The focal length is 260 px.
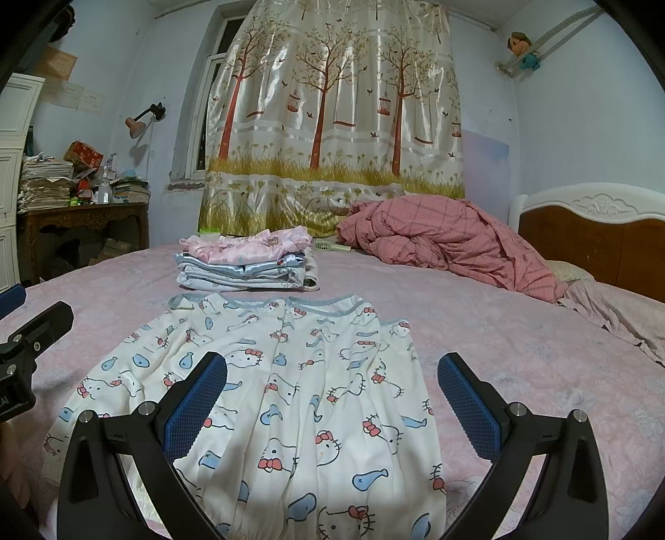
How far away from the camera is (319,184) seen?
4.070 ft

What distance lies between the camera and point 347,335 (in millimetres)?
350

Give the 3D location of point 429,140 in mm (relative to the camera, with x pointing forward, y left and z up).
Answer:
(1210, -544, 786)

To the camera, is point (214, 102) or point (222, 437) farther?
point (214, 102)

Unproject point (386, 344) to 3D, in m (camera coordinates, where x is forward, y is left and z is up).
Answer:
(0.328, -0.072, -0.085)

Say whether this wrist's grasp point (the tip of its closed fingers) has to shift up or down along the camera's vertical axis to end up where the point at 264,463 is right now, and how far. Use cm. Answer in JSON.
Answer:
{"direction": "down", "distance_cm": 8.6}

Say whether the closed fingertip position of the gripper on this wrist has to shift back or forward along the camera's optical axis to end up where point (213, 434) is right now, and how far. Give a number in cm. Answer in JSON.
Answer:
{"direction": "forward", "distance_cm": 2.1}

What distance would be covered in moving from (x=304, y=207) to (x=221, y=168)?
0.49 metres

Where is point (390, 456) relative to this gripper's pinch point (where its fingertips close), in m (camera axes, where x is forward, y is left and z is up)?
(0.019, -0.040, -0.089)

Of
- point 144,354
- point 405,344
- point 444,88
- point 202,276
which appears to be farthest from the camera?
point 444,88

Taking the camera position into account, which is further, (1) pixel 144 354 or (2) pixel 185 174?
(2) pixel 185 174

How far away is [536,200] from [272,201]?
150.6 centimetres

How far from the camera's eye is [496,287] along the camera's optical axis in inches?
28.21

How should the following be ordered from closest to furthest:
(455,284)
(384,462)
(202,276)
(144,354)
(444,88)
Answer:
(384,462) < (144,354) < (202,276) < (455,284) < (444,88)

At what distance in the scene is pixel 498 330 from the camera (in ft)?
1.32

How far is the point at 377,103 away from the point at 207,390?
1.40 metres

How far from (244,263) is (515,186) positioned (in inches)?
66.45

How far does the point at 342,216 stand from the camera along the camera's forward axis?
1.30 m

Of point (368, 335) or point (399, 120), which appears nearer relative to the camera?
point (368, 335)

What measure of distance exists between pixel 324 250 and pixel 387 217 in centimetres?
29.0

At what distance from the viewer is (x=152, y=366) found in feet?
0.71

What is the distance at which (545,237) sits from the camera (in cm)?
99.8

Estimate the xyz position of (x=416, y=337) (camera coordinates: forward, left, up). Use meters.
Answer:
(0.380, -0.132, -0.089)

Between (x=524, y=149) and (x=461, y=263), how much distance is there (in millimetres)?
1171

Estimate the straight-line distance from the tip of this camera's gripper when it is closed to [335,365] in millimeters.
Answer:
160

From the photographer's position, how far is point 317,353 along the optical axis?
0.980 ft

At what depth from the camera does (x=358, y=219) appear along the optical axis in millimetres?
1057
